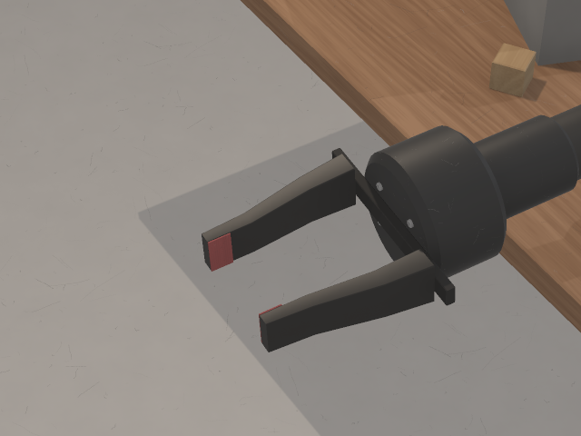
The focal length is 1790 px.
From the camera, how far is the block @ <512, 70> (centimeters)?
Approximately 155 centimeters.
Is the spot at pixel <461, 280> further away from the camera than the spot at pixel <539, 21>? Write 1 for yes and 0 for no.
1
Which is at less depth: the spot at pixel <506, 292> or the spot at pixel <580, 41>?
Should be the spot at pixel <580, 41>.
The spot at pixel <515, 94> and the spot at pixel <103, 92>: how much farther off is the second one (centimeters)?
98 centimeters.
Let me check the distance from the block @ <512, 70> to the spot at pixel <335, 46>. In centimeters, please.
17 centimeters or so.
